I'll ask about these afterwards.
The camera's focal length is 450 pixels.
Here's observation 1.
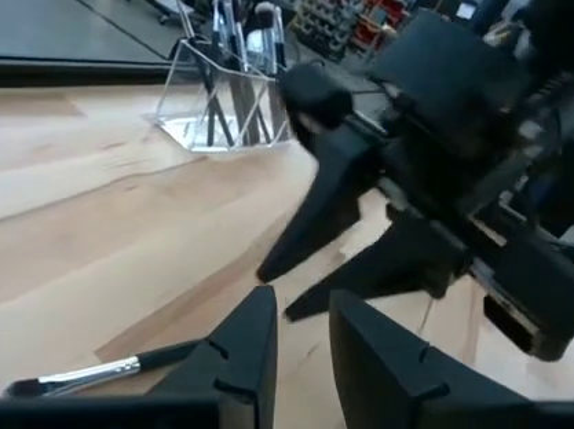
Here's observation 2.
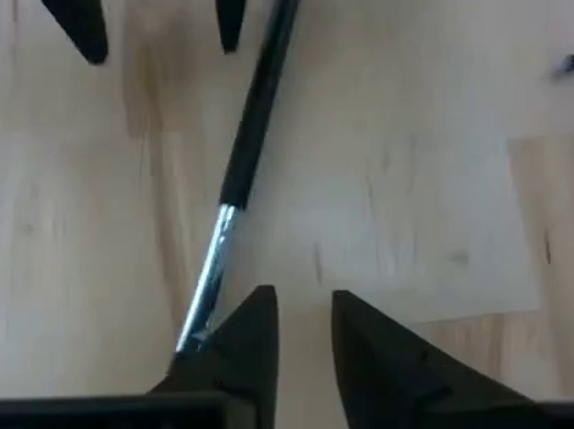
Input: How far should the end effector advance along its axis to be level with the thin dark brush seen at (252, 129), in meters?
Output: 0.035 m
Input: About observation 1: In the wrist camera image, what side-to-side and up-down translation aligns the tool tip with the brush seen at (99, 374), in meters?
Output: 0.082 m left, then 0.068 m down
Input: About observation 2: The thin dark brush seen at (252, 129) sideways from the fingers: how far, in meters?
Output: 0.015 m left
